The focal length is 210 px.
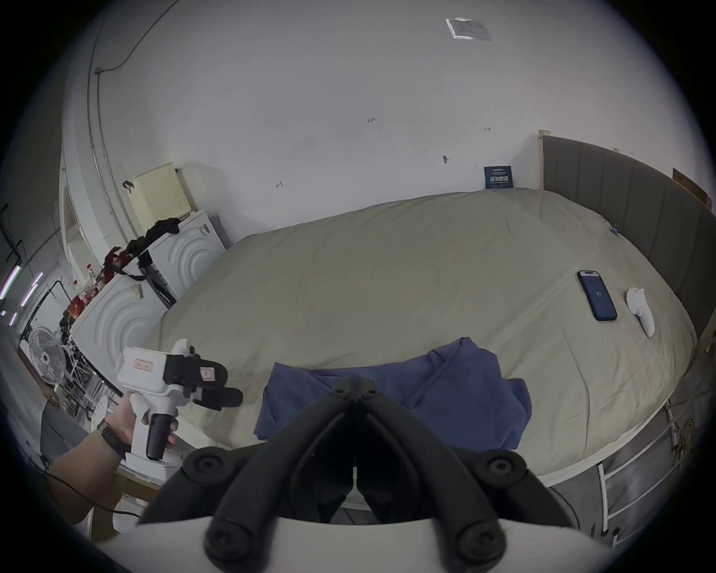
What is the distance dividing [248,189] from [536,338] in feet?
5.20

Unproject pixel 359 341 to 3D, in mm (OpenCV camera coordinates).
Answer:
(3, 106, 405)

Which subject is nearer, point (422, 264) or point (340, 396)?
point (340, 396)

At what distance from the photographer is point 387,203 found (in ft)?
3.43

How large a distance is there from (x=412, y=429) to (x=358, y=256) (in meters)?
0.62

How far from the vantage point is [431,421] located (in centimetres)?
21.3

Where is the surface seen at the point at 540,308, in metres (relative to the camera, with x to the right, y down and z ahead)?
(0.365, 0.043, 0.322)

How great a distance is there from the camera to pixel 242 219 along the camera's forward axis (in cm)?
135.1

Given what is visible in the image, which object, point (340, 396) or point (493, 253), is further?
point (493, 253)

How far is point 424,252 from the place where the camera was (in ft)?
1.91

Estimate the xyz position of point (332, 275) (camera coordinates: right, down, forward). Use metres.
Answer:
(-0.075, -0.033, 0.616)

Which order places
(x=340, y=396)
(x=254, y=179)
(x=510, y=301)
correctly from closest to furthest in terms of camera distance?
(x=340, y=396), (x=510, y=301), (x=254, y=179)

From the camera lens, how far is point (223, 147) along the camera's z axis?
1017 mm

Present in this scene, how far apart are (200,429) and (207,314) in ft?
1.49

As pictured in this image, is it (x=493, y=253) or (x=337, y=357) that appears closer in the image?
(x=337, y=357)

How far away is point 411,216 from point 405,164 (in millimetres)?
409

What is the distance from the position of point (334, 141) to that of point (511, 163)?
3.277 ft

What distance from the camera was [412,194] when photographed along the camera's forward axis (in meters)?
1.10

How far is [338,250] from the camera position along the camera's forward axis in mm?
743

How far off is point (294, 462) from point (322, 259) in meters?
0.70

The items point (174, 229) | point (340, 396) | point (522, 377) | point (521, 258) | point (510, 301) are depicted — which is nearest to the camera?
point (340, 396)

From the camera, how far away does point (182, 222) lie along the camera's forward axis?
39.67 inches

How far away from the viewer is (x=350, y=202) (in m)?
1.18
